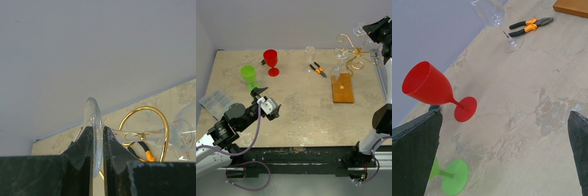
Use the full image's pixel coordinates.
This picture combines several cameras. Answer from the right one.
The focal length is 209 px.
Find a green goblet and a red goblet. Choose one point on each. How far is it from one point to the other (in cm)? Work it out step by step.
Green goblet: at (454, 176), depth ~ 45.7 cm
Red goblet: at (428, 87), depth ~ 42.6 cm
Gap across the image ~ 20.4 cm
Depth gap = 45.7 - 42.6 = 3.1 cm
Straight-line distance = sqrt(gap across the image**2 + depth gap**2) = sqrt(20.4**2 + 3.1**2) = 20.6 cm
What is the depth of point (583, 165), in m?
0.115
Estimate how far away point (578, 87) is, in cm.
44.0
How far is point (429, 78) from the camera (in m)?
0.422
